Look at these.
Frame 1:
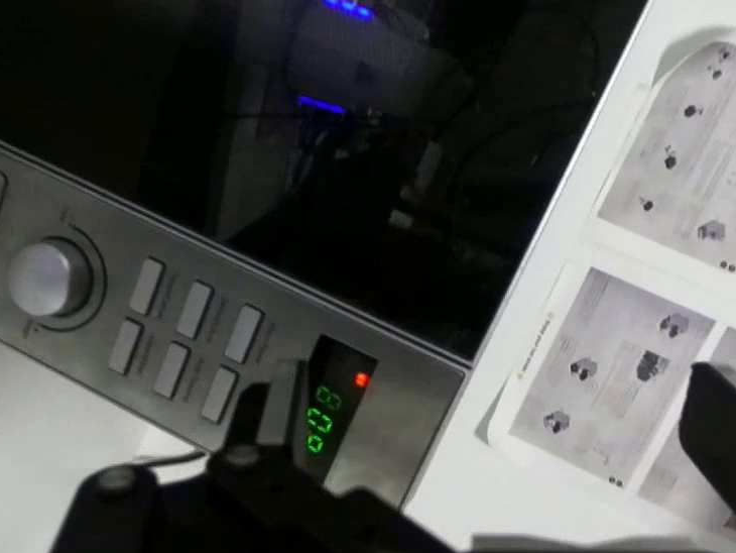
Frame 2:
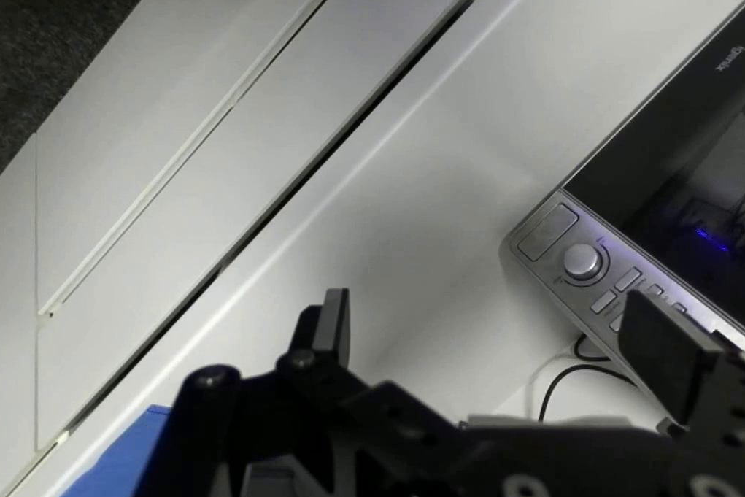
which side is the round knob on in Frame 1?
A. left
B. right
A

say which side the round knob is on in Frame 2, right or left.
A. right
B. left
A

